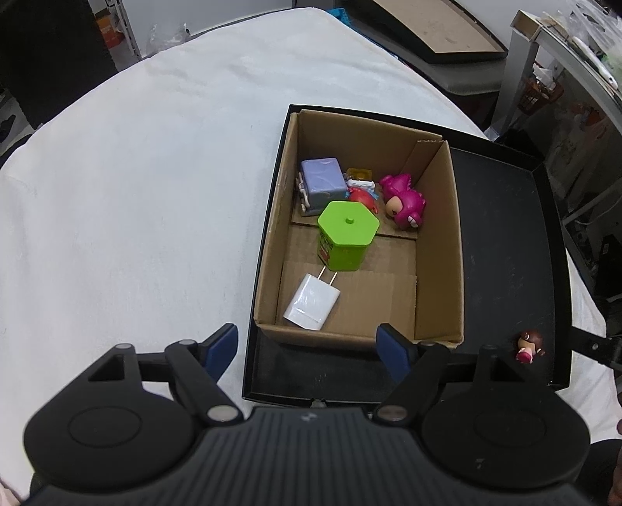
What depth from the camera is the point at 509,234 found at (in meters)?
0.317

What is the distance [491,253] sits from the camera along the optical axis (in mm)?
308

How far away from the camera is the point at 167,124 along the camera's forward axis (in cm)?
35.7

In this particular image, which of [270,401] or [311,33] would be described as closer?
[270,401]

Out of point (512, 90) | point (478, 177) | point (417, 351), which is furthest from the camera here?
point (512, 90)

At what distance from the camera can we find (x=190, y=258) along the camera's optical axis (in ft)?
0.951

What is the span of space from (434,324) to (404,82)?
0.397m

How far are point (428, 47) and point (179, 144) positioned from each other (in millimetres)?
507

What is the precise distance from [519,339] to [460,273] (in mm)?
172

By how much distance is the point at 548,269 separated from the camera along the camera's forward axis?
0.998 feet

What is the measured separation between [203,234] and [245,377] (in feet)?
0.514

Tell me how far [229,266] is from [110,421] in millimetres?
246

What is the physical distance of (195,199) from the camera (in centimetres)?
31.4

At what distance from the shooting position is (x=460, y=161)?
0.346 m

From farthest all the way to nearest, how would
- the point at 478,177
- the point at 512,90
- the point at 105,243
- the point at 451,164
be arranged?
the point at 512,90
the point at 478,177
the point at 105,243
the point at 451,164

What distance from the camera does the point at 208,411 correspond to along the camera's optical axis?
0.060m

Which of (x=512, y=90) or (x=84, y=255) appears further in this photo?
(x=512, y=90)

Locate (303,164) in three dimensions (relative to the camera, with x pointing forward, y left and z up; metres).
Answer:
(0.269, 0.004, 0.092)

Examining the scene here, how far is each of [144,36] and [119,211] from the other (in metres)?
1.259

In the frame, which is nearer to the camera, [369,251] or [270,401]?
[270,401]

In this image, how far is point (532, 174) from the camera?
34.9cm

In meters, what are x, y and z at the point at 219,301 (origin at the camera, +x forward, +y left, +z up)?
(0.276, 0.088, -0.041)

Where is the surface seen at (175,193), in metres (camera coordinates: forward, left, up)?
(0.317, 0.159, 0.080)
